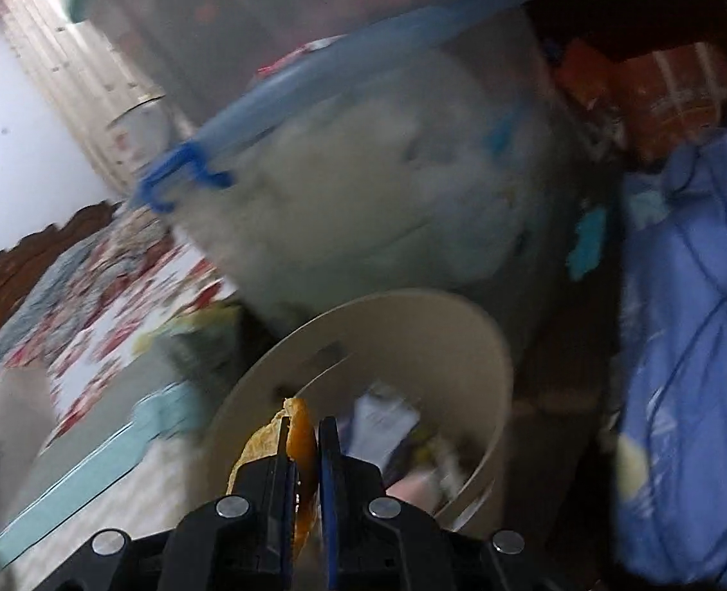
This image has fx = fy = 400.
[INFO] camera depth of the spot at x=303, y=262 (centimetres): 39
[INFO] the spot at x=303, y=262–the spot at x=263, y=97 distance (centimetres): 18
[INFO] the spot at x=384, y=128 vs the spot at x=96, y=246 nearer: spot at x=384, y=128
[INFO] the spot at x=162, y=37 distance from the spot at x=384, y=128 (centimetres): 30
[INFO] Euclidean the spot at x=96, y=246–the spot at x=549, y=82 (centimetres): 209
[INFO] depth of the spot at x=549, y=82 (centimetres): 53
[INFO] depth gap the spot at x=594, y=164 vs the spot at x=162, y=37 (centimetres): 36
